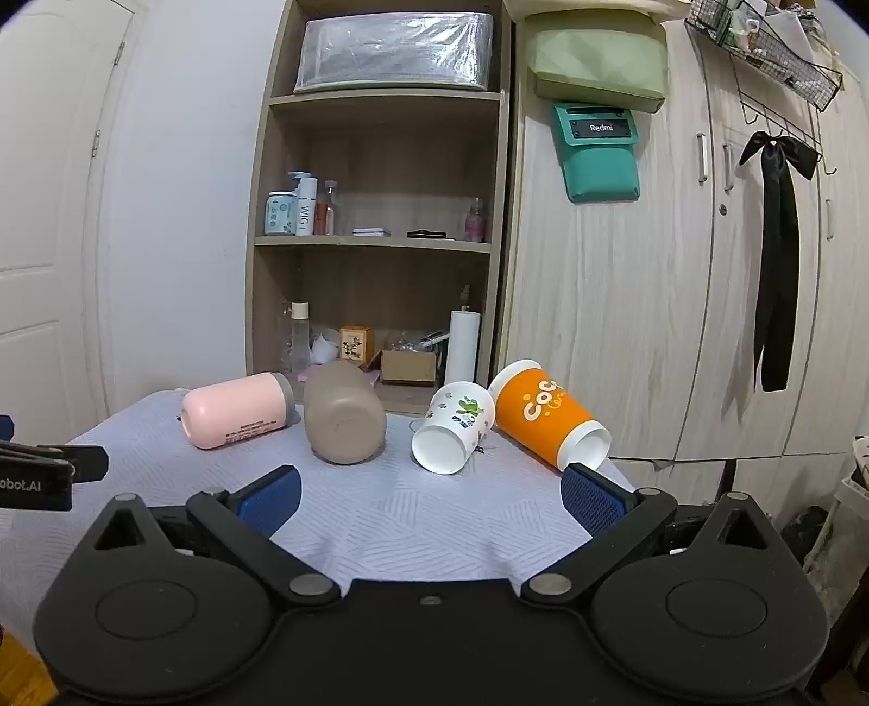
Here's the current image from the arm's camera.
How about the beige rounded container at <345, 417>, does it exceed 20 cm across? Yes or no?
no
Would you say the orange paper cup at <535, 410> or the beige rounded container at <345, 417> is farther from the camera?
orange paper cup
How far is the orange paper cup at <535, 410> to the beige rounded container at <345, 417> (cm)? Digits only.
18.4
